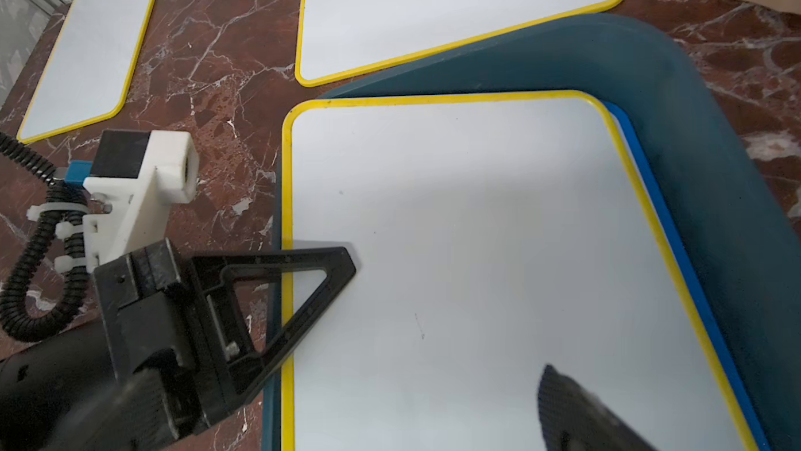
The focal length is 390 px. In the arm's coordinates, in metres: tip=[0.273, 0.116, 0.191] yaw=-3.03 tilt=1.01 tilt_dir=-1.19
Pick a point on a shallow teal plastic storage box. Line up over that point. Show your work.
Shallow teal plastic storage box: pixel (763, 205)
Spot straight below the gripper: (449, 393)
Error right in the image ≈ 0.150 m
Error up in the image ≈ 0.069 m
Image right, in the arm's axes = (cos(yaw), sin(yaw)) = (cos(-3.03), sin(-3.03)) = (-0.994, -0.111)
Image up, in the arm's axes = (-sin(yaw), cos(yaw)) = (0.111, -0.994)
Move = error right × image right + error up × image up = 0.150 × (-0.994, -0.111) + 0.069 × (0.111, -0.994) = (-0.141, -0.085) m
Target = tip + move = (0.273, 0.116) + (-0.141, -0.085) = (0.132, 0.031) m
Length of the move = √((-0.141)² + (-0.085)²) = 0.165 m
Lined up to begin with (within 0.02 m)? 0.165 ≥ 0.02, so no
